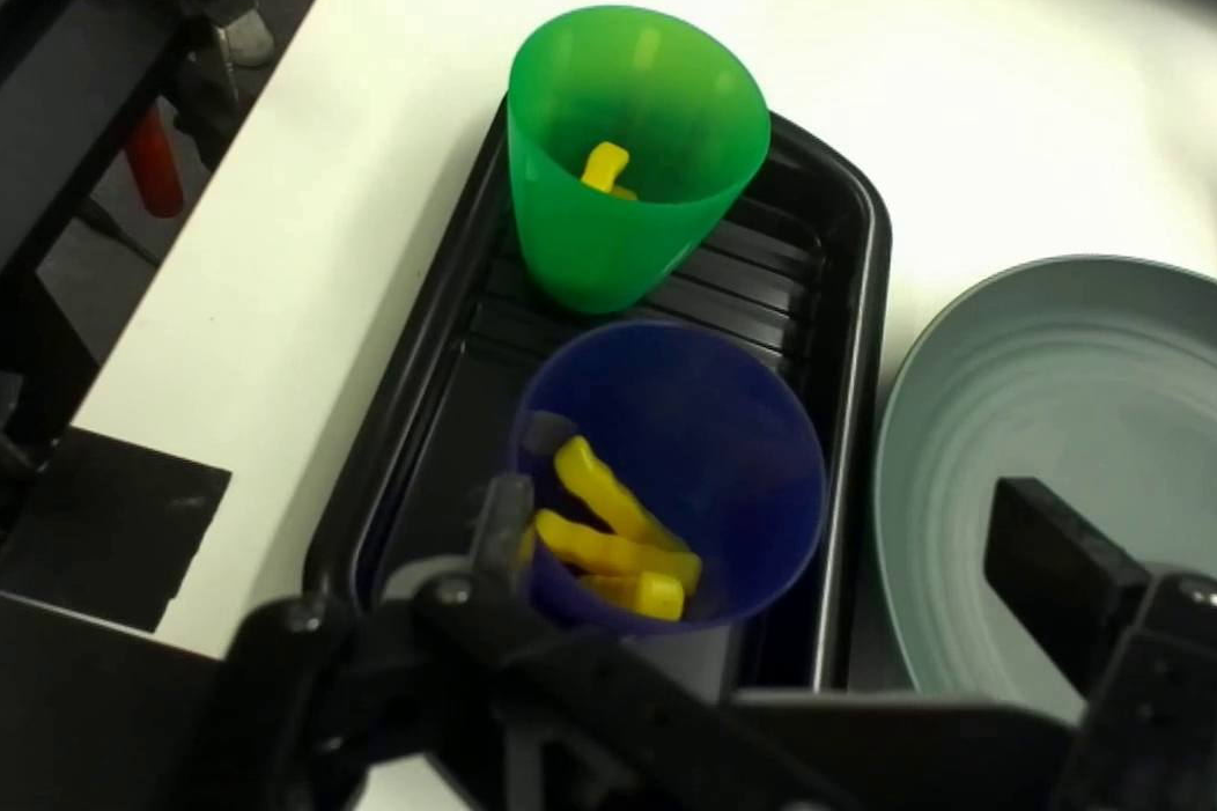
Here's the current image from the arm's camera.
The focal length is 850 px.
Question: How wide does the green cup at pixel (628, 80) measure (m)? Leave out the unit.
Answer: 0.074

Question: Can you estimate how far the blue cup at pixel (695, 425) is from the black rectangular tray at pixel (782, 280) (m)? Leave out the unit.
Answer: 0.112

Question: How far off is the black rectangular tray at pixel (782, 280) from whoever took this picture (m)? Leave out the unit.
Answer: 0.329

